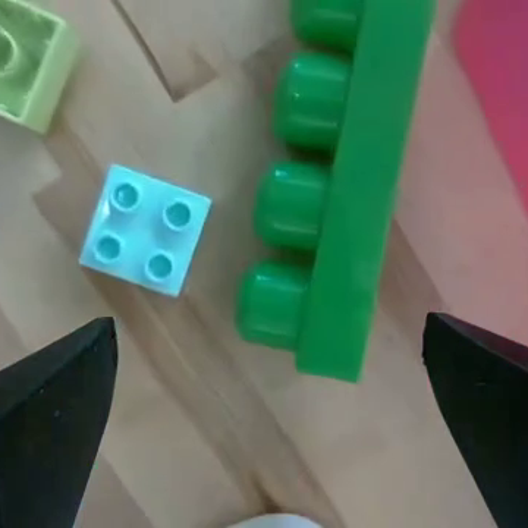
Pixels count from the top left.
Input: If a spotlight sweeping sideways lit the green bar first and then the pale blue block at x=144, y=231, which way was it moving, left or right?
Output: Left
Input: With x set to the green bar's center column, would img[:, x:] contain the pale blue block at x=144, y=231's center?
Output: No
